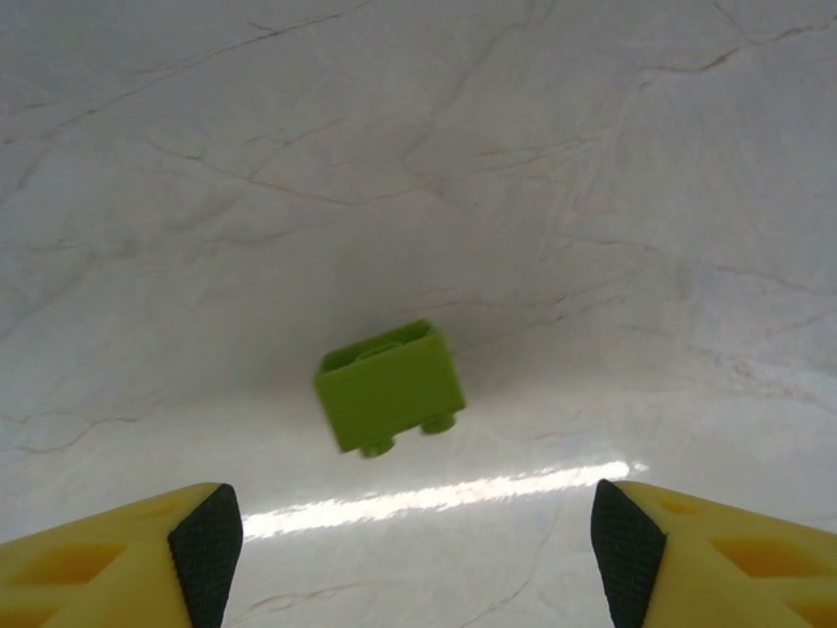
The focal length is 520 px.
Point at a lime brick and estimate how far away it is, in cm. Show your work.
Pixel: (389, 385)
Edge pixels: (326, 414), (454, 366)
Apparent size = √((454 − 326)² + (414 − 366)²) = 137 px
Real size ≈ 3.1 cm
Depth = focal length × real size / apparent size = 520 × 3.1 / 137 = 11.8 cm
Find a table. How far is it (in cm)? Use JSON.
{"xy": [589, 195], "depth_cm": 14.7}
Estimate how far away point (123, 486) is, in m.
0.146
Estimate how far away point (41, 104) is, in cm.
13.5
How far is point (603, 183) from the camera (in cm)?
14.7
